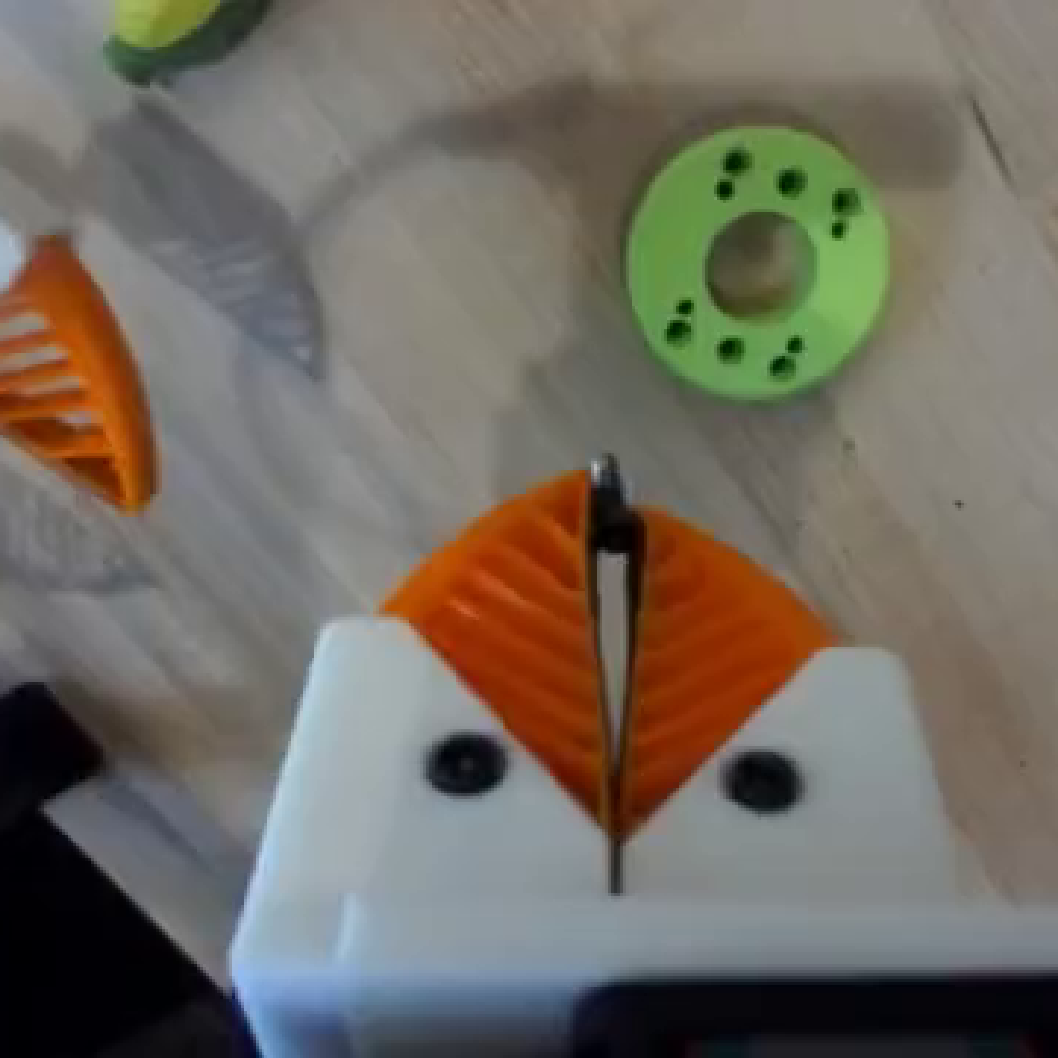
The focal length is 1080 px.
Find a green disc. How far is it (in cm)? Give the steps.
Pixel: (753, 348)
Edge pixels: (758, 127), (758, 398)
Apparent size = 398 − 127 = 271 px
Actual size ≈ 8.8 cm
Depth = focal length × actual size / apparent size = 1080 × 8.8 / 271 = 35.1 cm
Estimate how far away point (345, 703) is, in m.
0.155
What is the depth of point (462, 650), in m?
0.167
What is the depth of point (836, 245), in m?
0.355
